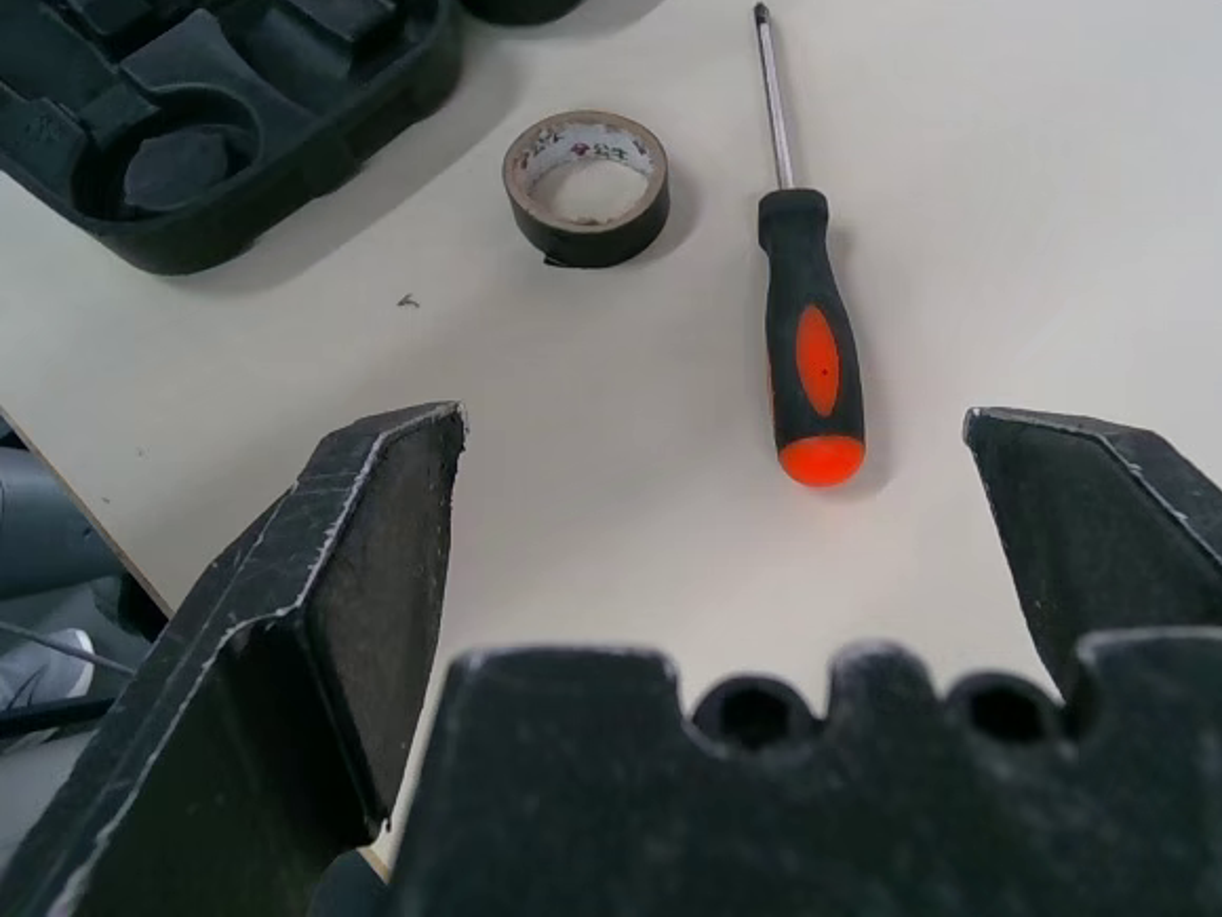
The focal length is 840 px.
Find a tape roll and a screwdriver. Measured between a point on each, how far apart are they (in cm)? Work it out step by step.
Tape roll: pixel (563, 138), depth ≈ 27.8 cm
Screwdriver: pixel (812, 346), depth ≈ 23.4 cm
Offset across the image ≈ 10.4 cm
Depth offset = 27.8 - 23.4 = 4.4 cm
Straight-line distance = √(offset across the image² + depth offset²) = √(10.4² + 4.4²) = 11.3 cm
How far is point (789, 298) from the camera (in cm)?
24.5
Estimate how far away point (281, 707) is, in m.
0.060
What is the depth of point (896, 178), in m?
0.288
